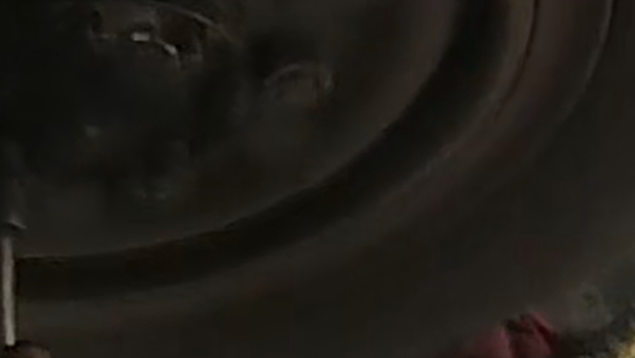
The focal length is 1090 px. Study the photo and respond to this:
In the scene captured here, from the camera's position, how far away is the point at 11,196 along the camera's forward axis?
0.42 meters

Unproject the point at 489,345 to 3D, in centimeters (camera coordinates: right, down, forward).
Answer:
(13.0, 12.7, 82.7)

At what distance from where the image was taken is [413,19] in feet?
1.57

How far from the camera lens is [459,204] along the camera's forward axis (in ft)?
1.88

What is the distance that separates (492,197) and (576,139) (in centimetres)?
6.3

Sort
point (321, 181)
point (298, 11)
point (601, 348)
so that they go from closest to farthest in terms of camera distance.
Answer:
point (298, 11) → point (321, 181) → point (601, 348)

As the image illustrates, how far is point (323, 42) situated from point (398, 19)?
1.43 inches

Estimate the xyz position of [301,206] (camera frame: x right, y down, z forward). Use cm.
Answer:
(-0.9, 1.5, 58.4)

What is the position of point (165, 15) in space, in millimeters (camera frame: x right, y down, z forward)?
(-59, -63, 421)

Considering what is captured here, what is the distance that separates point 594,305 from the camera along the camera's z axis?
84.8 cm

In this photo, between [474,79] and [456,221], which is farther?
[456,221]

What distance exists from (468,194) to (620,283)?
344 millimetres

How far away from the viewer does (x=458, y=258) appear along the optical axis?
24.47 inches

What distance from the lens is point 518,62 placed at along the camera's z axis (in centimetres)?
48.4

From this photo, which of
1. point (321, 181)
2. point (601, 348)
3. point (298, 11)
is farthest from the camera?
point (601, 348)

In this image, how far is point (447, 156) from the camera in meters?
0.54

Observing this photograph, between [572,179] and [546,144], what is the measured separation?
0.03 metres

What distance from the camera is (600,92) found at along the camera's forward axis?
1.593 ft

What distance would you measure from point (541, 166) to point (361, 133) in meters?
0.09

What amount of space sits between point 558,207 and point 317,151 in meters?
0.13

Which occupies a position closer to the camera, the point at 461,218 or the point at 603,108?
the point at 603,108

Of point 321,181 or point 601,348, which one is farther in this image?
point 601,348

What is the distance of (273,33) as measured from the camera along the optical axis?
1.605ft
